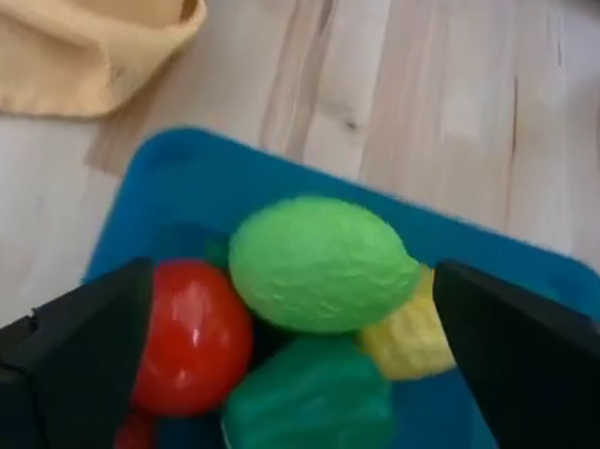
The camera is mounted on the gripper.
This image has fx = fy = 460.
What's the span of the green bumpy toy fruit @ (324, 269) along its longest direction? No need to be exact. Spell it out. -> Seven centimetres.
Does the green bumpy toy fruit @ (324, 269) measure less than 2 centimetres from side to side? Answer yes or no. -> No.
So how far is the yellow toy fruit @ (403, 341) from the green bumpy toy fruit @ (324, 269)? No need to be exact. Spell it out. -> Four centimetres.
